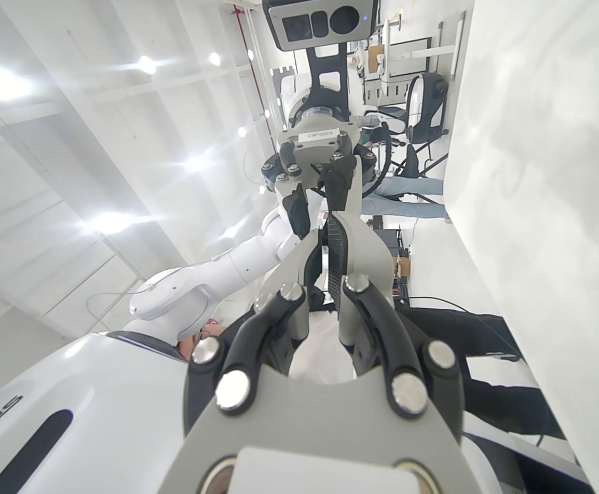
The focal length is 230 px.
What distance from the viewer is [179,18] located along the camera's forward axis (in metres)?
4.104

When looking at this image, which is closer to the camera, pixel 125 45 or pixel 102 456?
pixel 102 456

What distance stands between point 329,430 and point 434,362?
0.033 meters

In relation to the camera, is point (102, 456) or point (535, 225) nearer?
point (535, 225)

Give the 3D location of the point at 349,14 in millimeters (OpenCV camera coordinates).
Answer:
(31, -142, 126)

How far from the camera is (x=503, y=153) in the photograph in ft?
0.688

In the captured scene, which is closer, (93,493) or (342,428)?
(342,428)

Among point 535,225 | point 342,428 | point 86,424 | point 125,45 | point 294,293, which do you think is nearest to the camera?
point 342,428

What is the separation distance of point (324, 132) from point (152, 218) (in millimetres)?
4827

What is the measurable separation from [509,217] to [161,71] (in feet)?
18.361

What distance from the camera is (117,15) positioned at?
3479mm

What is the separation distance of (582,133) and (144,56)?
554.5 cm

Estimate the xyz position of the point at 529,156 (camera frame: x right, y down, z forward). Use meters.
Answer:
(0.201, -0.079, 0.174)

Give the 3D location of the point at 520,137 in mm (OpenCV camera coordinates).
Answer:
(204, -101, 183)

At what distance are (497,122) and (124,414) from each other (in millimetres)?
537

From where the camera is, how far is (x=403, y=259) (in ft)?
12.950

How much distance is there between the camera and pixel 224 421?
60 mm

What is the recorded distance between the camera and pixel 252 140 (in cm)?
554.8

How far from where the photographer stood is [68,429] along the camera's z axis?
294 millimetres

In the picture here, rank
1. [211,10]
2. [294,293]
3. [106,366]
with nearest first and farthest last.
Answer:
[294,293] → [106,366] → [211,10]

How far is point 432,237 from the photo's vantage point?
2769 millimetres

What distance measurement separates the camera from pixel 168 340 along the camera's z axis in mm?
490

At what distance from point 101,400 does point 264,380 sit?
14.36 inches
